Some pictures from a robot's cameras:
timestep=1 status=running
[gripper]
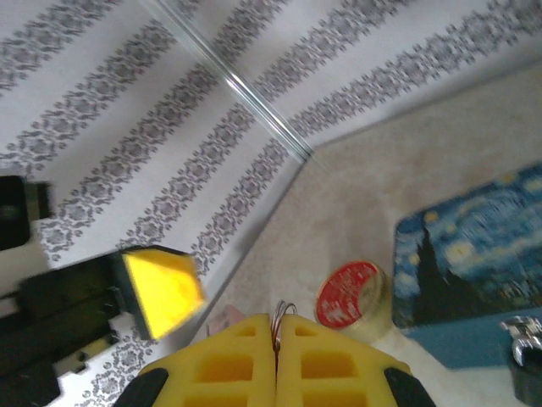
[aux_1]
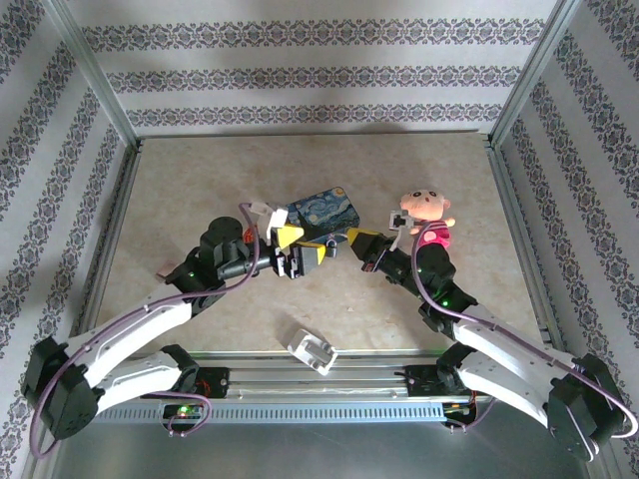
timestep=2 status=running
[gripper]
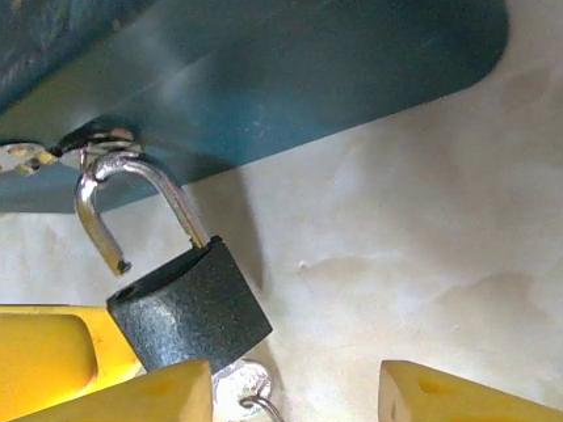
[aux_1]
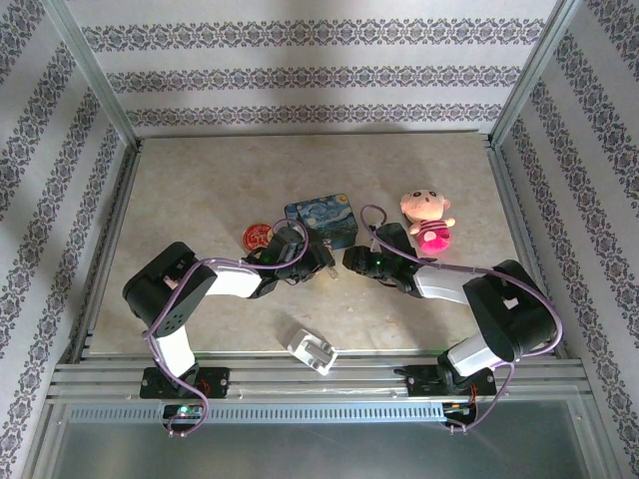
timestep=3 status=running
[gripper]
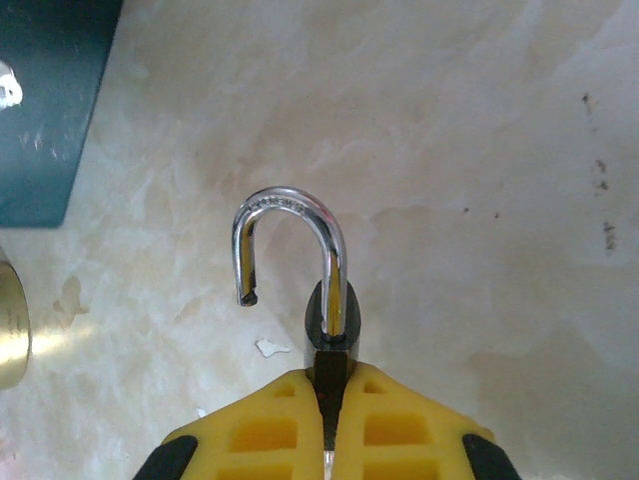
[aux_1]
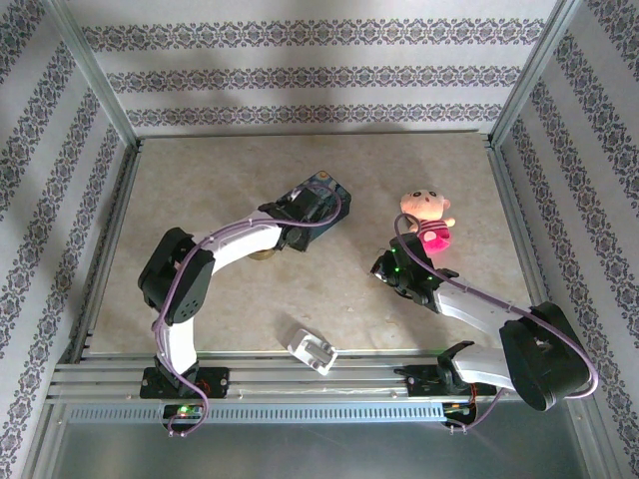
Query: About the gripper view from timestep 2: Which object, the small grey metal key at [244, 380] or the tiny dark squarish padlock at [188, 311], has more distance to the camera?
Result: the small grey metal key
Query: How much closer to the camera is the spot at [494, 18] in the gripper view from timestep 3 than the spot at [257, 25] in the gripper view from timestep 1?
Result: 600 millimeters
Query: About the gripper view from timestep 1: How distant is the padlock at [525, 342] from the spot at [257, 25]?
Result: 707 millimeters
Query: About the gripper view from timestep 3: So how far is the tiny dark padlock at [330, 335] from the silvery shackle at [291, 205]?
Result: 30 millimeters
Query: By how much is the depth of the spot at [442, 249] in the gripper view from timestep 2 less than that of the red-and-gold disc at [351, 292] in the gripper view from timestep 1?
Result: 275 millimeters
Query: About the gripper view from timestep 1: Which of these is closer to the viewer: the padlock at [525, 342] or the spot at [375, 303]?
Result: the padlock at [525, 342]
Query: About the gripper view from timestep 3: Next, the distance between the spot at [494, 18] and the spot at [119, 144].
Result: 181 millimeters
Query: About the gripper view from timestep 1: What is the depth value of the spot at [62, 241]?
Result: 654 millimeters
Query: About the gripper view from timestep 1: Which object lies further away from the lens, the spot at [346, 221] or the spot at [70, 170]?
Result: the spot at [70, 170]
